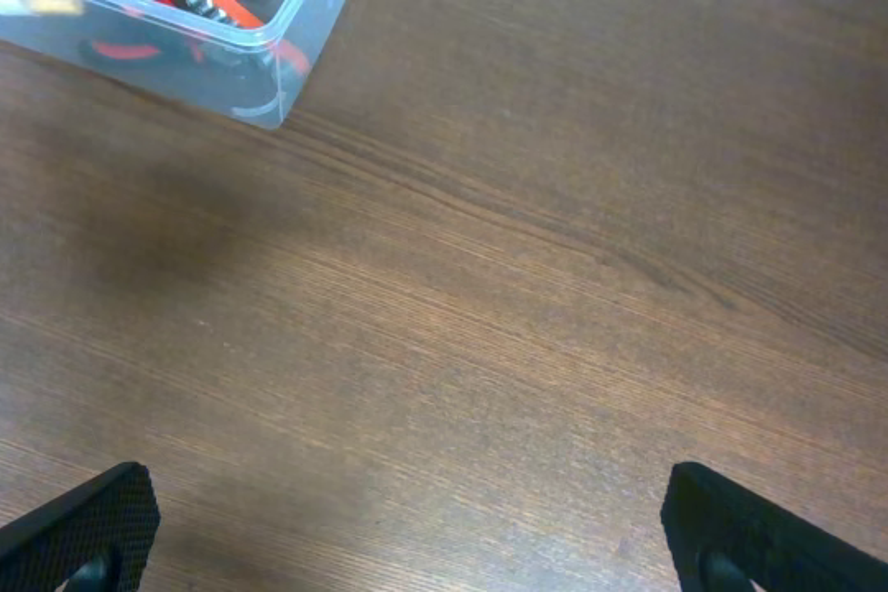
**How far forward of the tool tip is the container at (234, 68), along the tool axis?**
26.5 centimetres

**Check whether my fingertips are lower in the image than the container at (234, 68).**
yes

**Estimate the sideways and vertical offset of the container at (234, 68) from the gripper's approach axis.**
left: 10.0 centimetres, up: 6.3 centimetres

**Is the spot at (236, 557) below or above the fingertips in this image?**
below

